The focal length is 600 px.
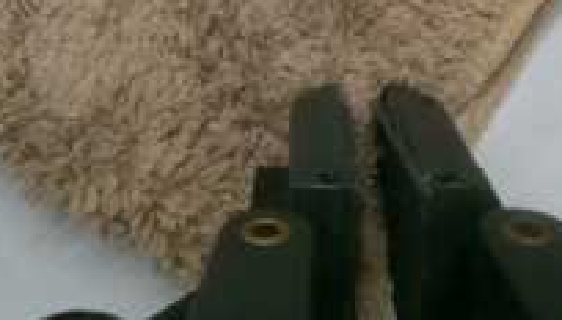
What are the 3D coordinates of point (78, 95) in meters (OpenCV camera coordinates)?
(-0.031, -0.010, 0.093)

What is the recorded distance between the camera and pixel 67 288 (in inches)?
4.51

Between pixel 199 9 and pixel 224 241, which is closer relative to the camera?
pixel 224 241

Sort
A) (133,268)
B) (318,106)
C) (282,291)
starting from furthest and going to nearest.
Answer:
(133,268) → (318,106) → (282,291)

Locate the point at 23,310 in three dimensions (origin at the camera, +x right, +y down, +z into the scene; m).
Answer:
(-0.047, 0.027, 0.114)

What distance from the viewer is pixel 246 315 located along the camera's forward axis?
0.058m

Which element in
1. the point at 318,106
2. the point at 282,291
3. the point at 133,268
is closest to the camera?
the point at 282,291

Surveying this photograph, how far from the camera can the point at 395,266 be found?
8.5cm

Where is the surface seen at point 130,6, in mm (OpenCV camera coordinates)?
(-25, -25, 98)

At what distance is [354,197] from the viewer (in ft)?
0.240

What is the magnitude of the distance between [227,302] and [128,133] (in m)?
0.042

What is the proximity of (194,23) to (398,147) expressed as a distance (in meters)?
0.040

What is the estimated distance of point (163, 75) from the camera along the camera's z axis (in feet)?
0.310

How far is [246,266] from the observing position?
64 millimetres

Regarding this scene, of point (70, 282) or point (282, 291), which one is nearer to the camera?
point (282, 291)

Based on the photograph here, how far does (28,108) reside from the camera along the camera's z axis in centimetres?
9.2

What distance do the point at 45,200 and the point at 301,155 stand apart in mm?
43

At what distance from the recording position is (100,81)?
94 millimetres

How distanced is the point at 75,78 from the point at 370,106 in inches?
1.82

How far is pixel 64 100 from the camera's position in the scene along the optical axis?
0.092m

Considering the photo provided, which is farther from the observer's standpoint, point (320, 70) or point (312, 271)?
point (320, 70)

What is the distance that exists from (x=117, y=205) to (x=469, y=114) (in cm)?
6.6
